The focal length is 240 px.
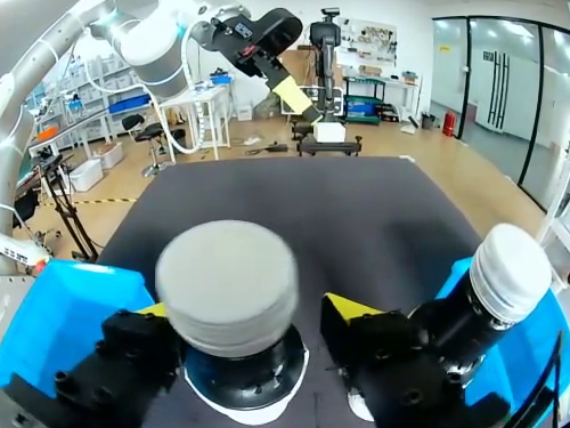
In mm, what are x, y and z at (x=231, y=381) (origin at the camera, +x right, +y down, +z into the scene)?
(-19, 65, 75)

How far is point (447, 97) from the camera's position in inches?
128.94

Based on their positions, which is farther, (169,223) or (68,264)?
(169,223)

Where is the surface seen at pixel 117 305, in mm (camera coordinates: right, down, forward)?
(-203, 114, 229)

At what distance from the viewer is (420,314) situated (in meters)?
0.112

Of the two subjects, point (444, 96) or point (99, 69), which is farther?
point (444, 96)

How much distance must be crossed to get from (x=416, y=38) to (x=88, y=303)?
516.3 cm

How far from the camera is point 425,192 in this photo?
0.471m

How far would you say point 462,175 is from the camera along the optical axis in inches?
85.19

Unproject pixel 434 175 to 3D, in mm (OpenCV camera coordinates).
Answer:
(1577, -399, 2156)

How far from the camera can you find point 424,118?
3.444m

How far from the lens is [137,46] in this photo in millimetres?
260

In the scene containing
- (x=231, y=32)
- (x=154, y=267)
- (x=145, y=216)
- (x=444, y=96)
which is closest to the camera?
(x=231, y=32)

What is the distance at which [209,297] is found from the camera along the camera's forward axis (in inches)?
2.47

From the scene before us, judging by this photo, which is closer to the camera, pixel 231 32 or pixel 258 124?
pixel 231 32

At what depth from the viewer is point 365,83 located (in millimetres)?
3472

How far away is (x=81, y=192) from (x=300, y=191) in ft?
8.983

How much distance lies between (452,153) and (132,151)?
438.8cm

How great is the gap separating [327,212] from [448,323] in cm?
33.5

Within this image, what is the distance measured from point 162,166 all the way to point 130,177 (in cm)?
37.8

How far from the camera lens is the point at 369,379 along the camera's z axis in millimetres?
58

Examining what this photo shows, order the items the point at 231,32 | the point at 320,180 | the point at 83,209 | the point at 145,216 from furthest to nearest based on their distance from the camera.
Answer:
the point at 83,209, the point at 320,180, the point at 145,216, the point at 231,32

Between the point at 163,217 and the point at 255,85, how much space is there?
3771mm
